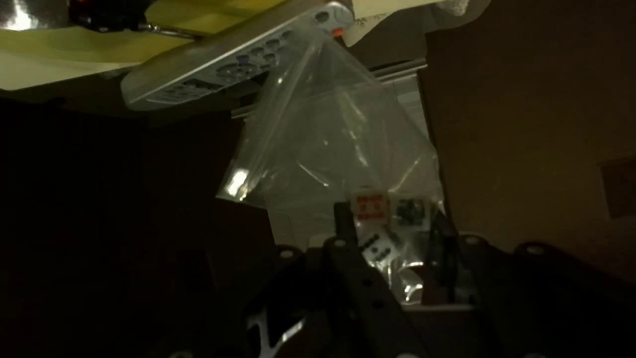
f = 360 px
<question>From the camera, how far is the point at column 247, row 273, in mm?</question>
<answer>About 110 millimetres.</answer>
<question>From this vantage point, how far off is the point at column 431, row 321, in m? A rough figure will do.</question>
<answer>About 0.09 metres.</answer>
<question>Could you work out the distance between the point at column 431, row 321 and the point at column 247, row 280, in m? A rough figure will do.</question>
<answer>About 0.05 metres.</answer>
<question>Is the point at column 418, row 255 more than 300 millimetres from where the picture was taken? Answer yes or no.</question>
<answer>No.</answer>
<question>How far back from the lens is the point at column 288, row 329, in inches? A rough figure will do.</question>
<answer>About 5 inches.</answer>
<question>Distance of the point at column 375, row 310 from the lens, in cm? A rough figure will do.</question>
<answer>About 9 centimetres.</answer>
